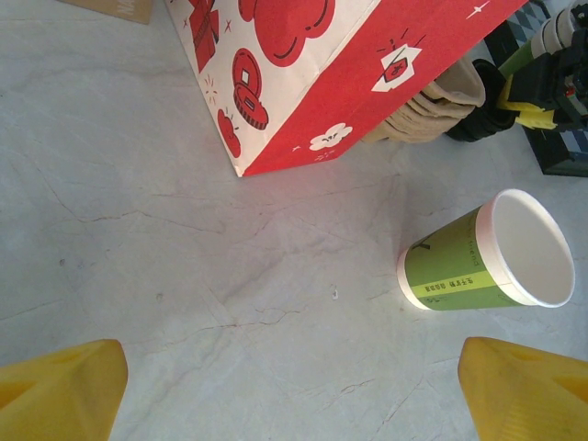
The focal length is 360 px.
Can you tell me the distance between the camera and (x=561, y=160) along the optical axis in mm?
512

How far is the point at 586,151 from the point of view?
534mm

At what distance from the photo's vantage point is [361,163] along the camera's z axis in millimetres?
364

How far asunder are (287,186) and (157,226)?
0.375ft

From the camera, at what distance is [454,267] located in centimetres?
26.9

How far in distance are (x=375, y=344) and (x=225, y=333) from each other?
5.02 inches

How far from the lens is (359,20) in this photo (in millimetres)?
166

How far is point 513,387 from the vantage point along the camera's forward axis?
72 millimetres

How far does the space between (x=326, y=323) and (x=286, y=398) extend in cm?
6.3

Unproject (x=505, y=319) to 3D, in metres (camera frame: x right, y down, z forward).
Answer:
(0.231, 0.104, 0.380)

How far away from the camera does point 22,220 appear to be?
0.215 metres

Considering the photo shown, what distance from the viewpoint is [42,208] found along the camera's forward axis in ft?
0.727

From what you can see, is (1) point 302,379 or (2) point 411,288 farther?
(2) point 411,288

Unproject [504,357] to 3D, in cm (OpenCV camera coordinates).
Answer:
(4.6, 2.9, 7.6)

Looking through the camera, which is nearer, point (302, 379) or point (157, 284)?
point (157, 284)

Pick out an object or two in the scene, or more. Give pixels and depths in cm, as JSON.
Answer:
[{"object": "lidless cup", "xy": [460, 271], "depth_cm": 26.3}]

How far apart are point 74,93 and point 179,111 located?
0.242 ft

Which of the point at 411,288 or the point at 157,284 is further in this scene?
the point at 411,288
